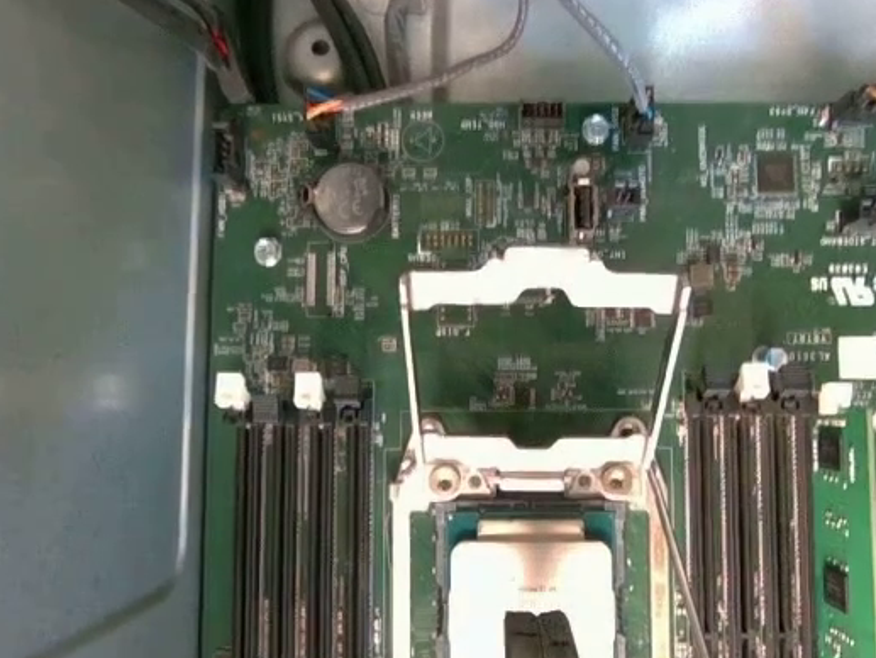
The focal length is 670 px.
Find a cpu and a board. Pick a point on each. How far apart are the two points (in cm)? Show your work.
Cpu: pixel (524, 577), depth ≈ 17.6 cm
Board: pixel (766, 278), depth ≈ 19.0 cm
Gap in the image plane ≈ 10.6 cm
Depth gap = 19.0 - 17.6 = 1.4 cm
Straight-line distance = √(gap in the image plane² + depth gap²) = √(10.6² + 1.4²) = 10.7 cm
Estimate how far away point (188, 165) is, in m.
0.184
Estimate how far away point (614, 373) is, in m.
0.188
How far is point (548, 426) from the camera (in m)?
0.187
